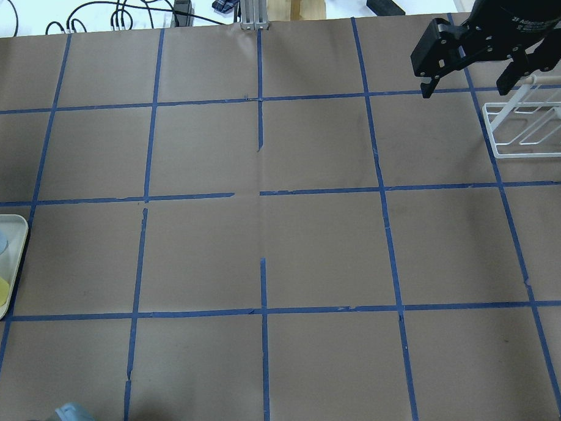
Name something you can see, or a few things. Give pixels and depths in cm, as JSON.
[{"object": "wooden mug tree stand", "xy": [296, 7], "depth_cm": 113.7}, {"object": "white wire cup rack", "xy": [553, 120], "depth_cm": 90.4}]
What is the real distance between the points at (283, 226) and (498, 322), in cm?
41.9
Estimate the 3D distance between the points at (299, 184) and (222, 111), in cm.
25.6
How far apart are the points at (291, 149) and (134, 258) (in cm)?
39.6
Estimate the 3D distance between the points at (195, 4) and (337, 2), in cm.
40.1
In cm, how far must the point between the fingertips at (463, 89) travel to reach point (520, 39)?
12.6
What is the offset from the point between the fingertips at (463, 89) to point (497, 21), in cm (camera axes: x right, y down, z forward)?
-3.3, -2.8, -12.9
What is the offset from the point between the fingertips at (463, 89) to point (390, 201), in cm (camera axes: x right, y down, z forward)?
2.4, 13.7, 34.6
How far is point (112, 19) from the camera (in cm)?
118.6
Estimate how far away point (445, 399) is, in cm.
71.2
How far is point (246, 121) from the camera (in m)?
0.96
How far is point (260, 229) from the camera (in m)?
0.85
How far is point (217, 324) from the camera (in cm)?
77.9
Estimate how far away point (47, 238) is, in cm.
86.9
